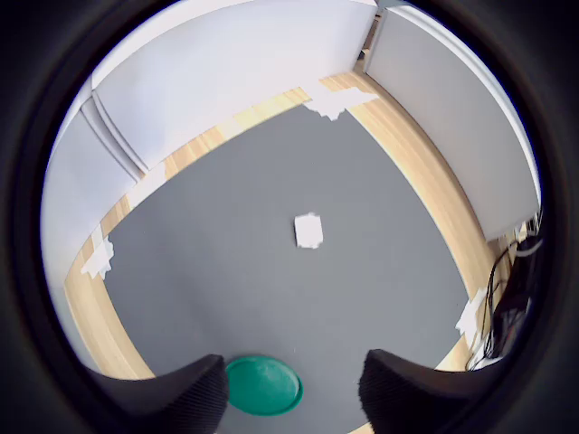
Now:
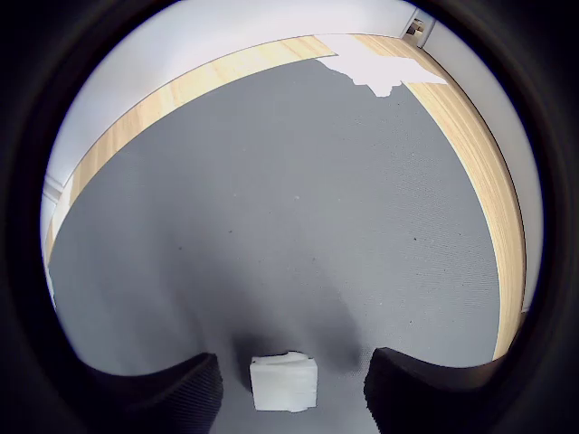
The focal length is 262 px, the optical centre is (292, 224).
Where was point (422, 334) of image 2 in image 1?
[365, 212]
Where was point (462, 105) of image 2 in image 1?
[388, 108]
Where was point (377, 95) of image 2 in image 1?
[331, 120]
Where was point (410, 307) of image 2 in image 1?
[354, 199]
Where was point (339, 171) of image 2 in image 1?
[316, 152]
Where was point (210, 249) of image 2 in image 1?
[273, 181]
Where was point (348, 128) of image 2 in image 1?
[318, 136]
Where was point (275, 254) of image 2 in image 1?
[297, 181]
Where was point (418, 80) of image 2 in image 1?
[357, 103]
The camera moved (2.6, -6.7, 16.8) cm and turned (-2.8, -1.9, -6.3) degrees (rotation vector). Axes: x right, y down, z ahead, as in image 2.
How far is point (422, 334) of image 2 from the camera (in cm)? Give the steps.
Same point in image 1: (365, 212)
Lens distortion: too large to triangulate
Depth ≈ 9.0 cm
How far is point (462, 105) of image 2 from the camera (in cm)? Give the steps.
Same point in image 1: (388, 108)
Lens distortion: too large to triangulate
Depth ≈ 12.7 cm
